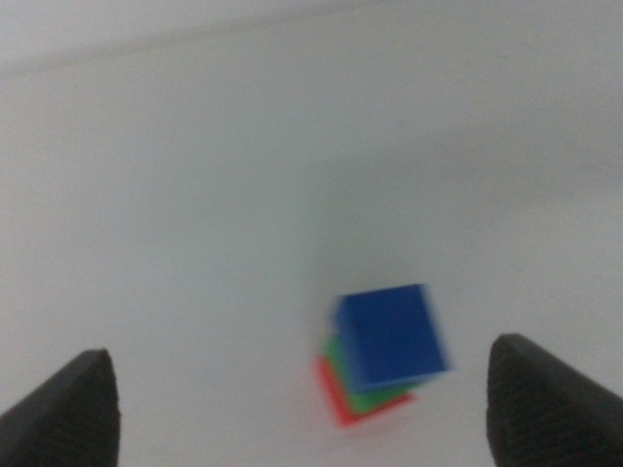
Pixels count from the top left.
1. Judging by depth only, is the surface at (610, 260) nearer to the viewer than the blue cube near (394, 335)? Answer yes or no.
no
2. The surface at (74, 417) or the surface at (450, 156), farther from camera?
Looks like the surface at (450, 156).
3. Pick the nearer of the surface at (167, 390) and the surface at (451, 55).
The surface at (167, 390) is closest.
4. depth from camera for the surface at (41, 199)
Around 493 millimeters.
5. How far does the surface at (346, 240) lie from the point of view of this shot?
Around 519 millimeters.
